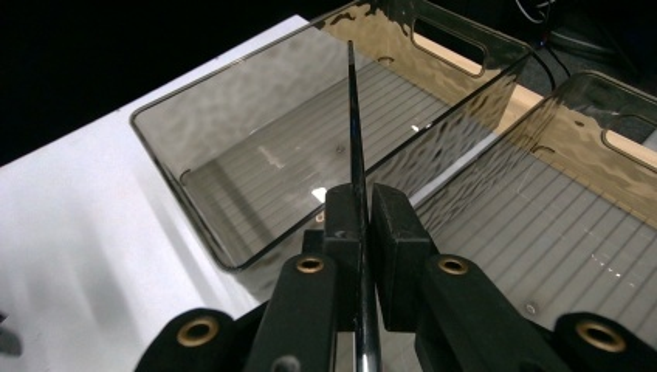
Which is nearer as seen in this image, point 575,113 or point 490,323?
point 490,323

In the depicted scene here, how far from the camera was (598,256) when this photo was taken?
0.227 meters

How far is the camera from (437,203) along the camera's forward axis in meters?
0.197

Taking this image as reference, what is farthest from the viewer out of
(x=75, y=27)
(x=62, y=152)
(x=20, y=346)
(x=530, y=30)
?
(x=530, y=30)

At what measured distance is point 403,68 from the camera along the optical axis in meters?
0.356

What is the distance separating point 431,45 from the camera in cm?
33.5

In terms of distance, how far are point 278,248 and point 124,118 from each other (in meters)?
0.280

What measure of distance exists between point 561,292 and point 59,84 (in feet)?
1.927

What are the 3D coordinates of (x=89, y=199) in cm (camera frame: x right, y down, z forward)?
(-21.2, 1.1, 29.7)

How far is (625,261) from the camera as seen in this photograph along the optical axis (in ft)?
0.736

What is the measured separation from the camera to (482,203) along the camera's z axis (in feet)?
0.847

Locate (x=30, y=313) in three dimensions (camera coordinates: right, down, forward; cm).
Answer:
(-21.6, 9.2, 24.3)

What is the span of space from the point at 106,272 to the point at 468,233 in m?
0.275

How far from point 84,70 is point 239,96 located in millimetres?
307

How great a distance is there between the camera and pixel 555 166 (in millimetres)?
271

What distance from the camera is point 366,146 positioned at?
29.9 centimetres

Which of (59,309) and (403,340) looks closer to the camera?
(403,340)

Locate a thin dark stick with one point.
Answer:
(355, 132)
